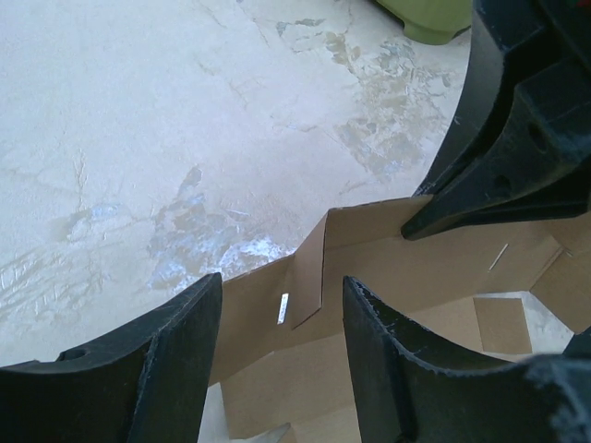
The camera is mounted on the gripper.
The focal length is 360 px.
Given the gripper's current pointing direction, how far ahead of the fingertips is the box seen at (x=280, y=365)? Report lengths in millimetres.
14 mm.
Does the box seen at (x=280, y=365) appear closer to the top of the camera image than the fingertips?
No.
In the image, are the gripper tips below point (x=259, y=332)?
No.
